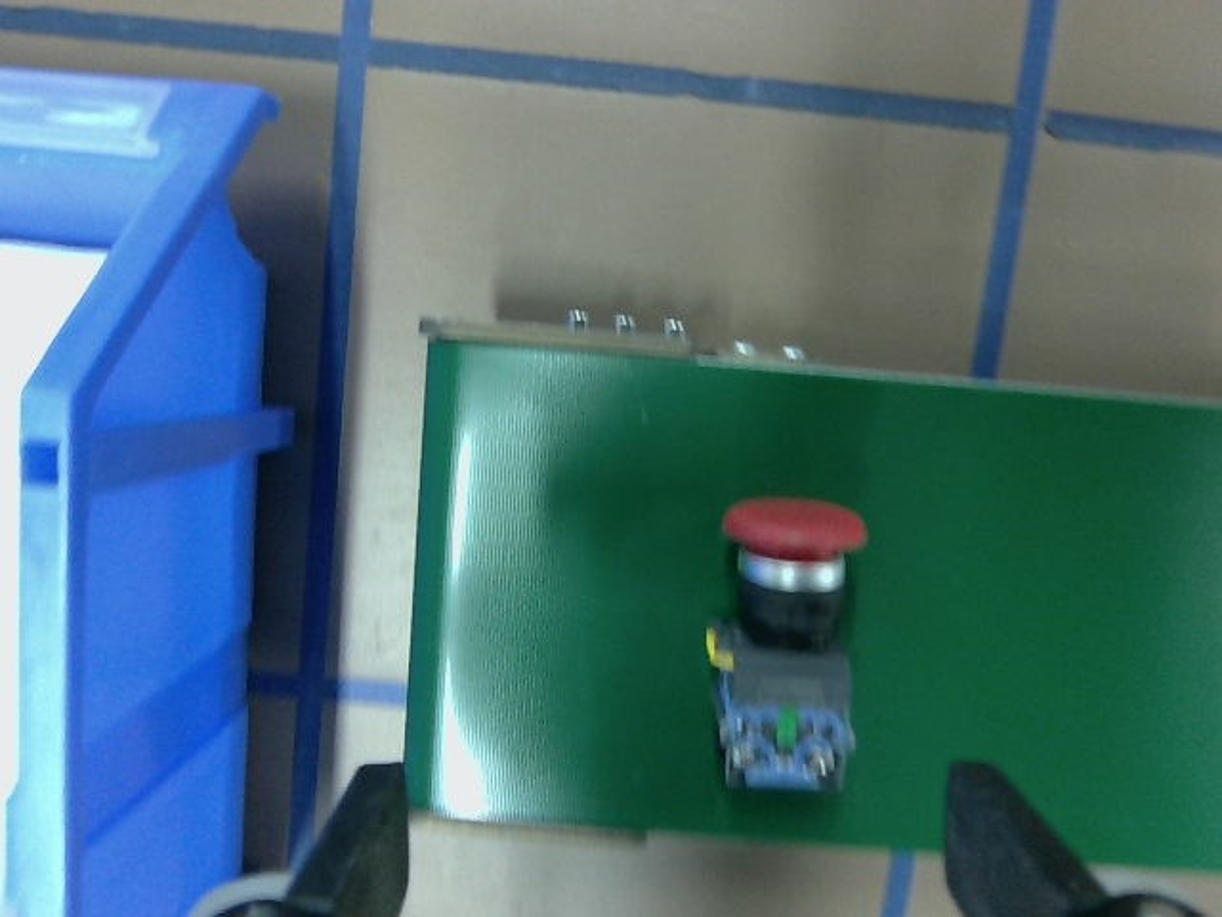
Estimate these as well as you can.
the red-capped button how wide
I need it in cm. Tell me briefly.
Edge to edge, the red-capped button spans 2 centimeters.
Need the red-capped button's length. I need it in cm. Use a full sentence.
Judging from the image, the red-capped button is about 4 centimeters long.
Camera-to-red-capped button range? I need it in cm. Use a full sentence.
The estimated depth of the red-capped button from the camera is 26 centimeters.
